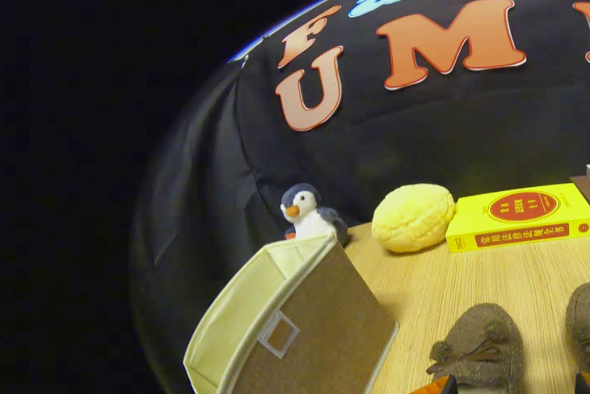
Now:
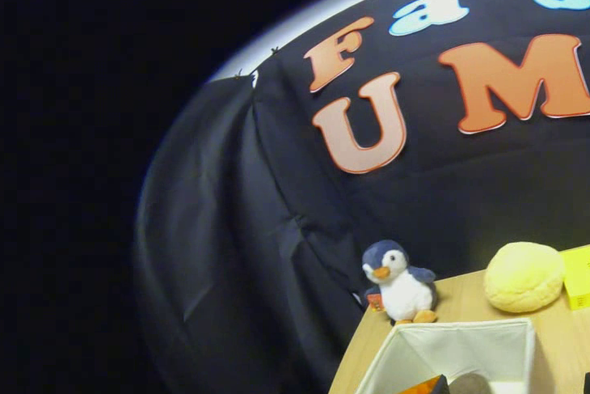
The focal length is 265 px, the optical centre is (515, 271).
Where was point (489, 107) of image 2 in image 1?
[413, 65]
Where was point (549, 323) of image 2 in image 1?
[422, 263]
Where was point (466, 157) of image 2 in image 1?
[391, 110]
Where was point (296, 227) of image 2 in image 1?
[252, 181]
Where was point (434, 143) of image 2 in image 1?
[365, 99]
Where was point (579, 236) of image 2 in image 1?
[497, 185]
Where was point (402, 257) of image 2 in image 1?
[311, 197]
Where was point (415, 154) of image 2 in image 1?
[349, 110]
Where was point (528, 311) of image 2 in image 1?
[409, 250]
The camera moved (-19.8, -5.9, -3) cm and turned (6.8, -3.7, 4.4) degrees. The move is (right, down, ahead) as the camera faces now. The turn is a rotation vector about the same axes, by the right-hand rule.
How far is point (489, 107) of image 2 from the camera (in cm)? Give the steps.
In image 1: (413, 65)
Lens distortion: too large to triangulate
Depth by eye ~ 52.7 cm
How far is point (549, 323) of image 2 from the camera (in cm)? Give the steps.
In image 1: (422, 263)
Lens distortion: too large to triangulate
Depth by eye ~ 49.3 cm
